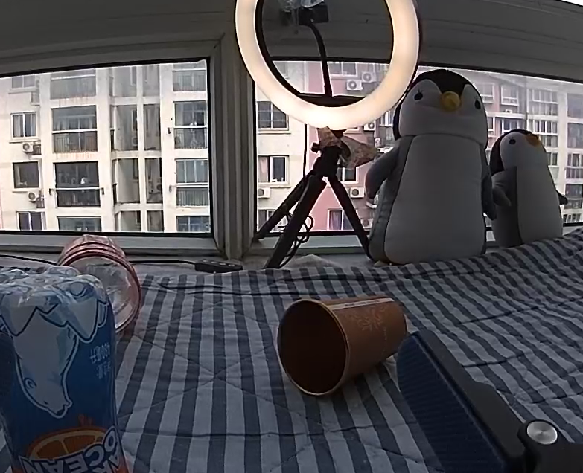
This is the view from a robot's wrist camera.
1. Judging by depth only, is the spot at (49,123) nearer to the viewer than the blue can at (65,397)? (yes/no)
No.
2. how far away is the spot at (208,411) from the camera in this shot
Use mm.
Estimated at 311 millimetres.
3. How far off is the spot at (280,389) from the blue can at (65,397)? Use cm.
That's roughly 19.9 centimetres.
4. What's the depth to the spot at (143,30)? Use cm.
Roughly 62.5 centimetres from the viewpoint.
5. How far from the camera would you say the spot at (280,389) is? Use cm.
34.7 centimetres.
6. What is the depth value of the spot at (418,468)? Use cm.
Its depth is about 25.0 centimetres.
